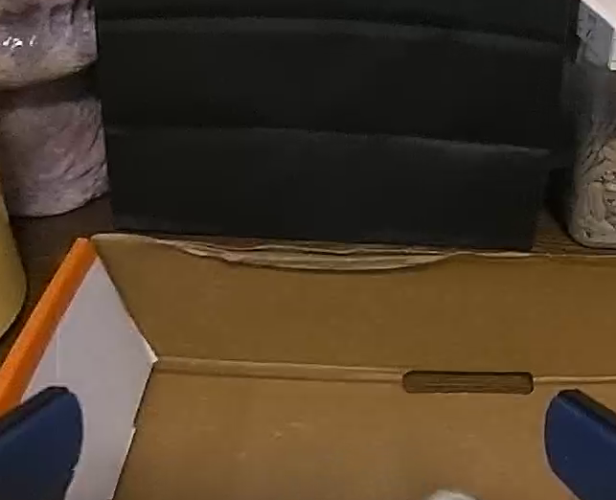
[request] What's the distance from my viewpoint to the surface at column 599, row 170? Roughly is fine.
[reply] 38cm from the camera.
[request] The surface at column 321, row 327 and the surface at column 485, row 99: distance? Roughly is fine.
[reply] Somewhere around 16cm.
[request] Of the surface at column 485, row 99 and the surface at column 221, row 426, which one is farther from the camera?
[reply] The farther one is the surface at column 485, row 99.
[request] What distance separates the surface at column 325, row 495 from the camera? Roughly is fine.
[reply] The surface at column 325, row 495 sits about 27cm away.
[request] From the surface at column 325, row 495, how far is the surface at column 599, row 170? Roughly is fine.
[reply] That's roughly 24cm.
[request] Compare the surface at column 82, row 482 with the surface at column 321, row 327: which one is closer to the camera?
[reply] The surface at column 82, row 482, by the look of it.
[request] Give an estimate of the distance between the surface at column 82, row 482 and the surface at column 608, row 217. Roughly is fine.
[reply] Roughly 32cm.
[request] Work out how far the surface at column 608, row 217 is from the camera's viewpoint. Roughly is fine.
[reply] 40cm, roughly.
